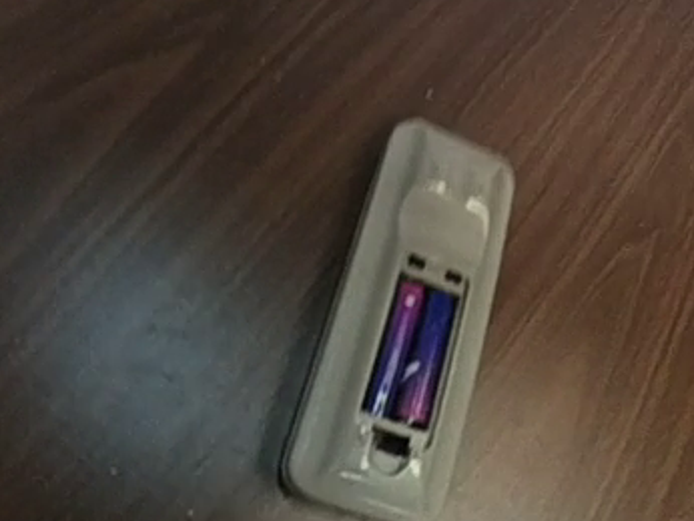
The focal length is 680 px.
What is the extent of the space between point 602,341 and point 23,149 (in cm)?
21.9

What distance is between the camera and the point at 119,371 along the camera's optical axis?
189 millimetres

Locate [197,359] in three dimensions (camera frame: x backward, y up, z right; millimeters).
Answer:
(-198, -30, -45)

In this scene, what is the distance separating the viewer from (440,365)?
19.9 cm

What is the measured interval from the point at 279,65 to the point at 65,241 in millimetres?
103

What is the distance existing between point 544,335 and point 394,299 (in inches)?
2.73

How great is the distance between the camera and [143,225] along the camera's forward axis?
0.680ft

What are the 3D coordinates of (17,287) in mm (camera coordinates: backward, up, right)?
(-188, -8, -100)

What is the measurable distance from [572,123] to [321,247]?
13.3cm

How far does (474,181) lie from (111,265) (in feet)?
0.401

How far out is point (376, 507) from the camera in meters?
0.180

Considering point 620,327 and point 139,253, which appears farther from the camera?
point 620,327

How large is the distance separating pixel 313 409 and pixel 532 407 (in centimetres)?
8.4

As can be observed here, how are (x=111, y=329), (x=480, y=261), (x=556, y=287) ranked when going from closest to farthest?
(x=111, y=329) < (x=480, y=261) < (x=556, y=287)

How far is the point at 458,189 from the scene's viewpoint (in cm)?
22.1

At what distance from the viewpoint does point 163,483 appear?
182 millimetres

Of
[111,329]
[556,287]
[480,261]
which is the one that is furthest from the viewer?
[556,287]

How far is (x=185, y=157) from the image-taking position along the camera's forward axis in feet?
0.721

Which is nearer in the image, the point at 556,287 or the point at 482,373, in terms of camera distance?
the point at 482,373

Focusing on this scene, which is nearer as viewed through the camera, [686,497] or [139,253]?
[139,253]

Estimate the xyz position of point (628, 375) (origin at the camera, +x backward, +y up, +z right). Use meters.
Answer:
(-0.243, -0.044, 0.109)

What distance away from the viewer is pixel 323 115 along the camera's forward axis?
242mm

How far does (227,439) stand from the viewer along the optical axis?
0.631 feet
